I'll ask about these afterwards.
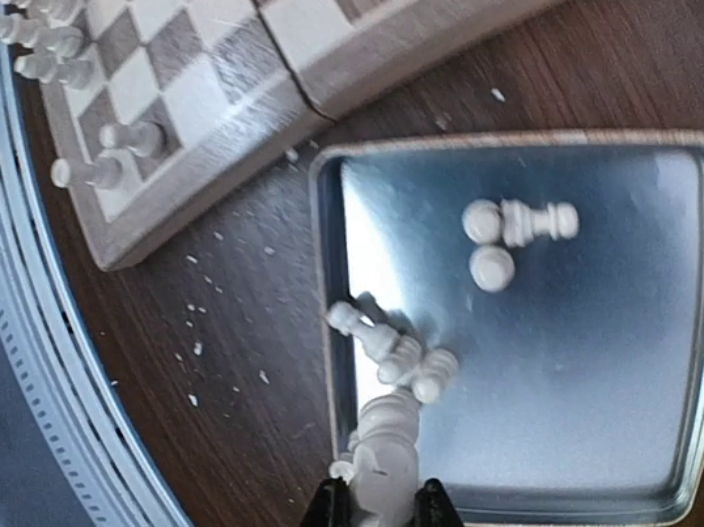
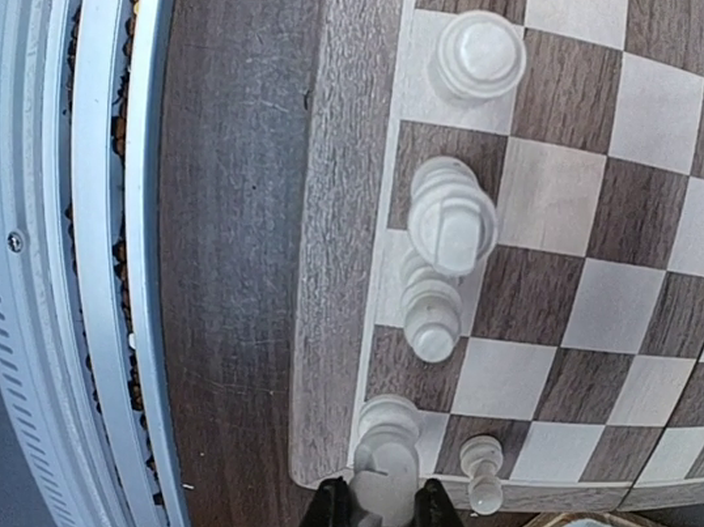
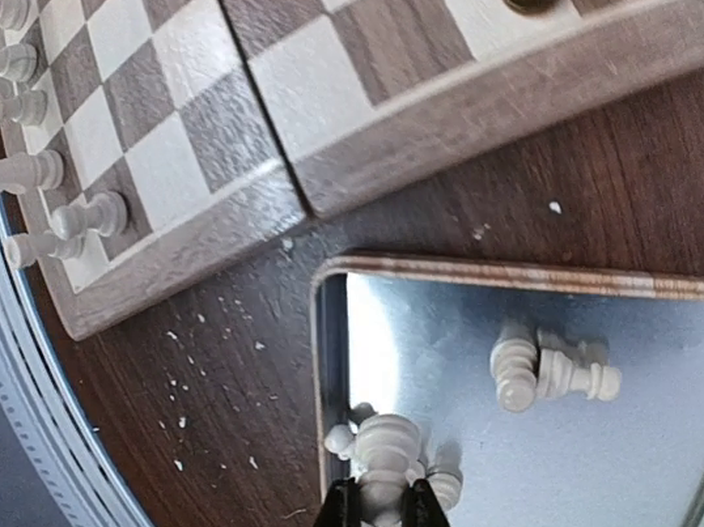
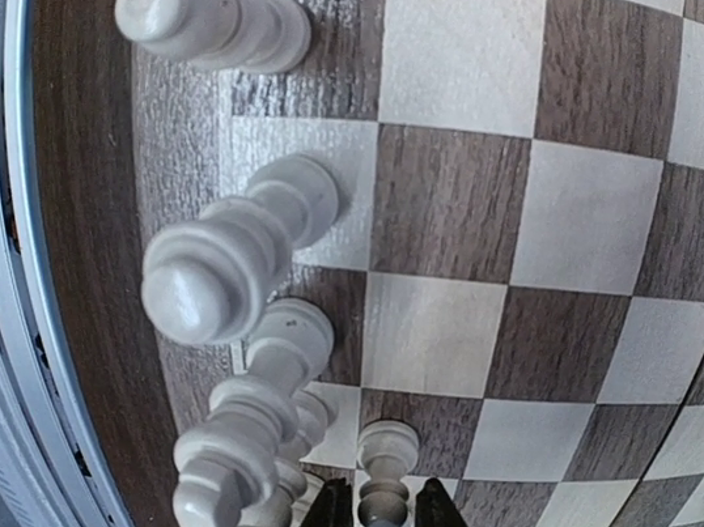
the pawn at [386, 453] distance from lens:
10.2 centimeters.
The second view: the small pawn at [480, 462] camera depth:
13.6 centimeters.
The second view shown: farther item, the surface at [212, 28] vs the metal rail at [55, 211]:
The metal rail at [55, 211].
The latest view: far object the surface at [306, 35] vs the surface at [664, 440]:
The surface at [664, 440].
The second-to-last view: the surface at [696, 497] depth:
12.5 centimeters.
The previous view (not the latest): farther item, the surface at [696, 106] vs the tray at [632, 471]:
The tray at [632, 471].
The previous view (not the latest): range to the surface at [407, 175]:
11.2 centimeters.
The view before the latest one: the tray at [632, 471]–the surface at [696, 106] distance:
13.2 centimeters.
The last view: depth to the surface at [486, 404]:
10.1 centimeters.
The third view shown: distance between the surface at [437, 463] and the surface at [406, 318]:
6.1 centimeters.
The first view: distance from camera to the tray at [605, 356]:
16.0 centimeters.
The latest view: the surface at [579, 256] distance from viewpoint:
8.4 centimeters.
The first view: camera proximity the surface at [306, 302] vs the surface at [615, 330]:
The surface at [615, 330].
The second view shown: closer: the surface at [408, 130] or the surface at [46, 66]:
The surface at [408, 130].
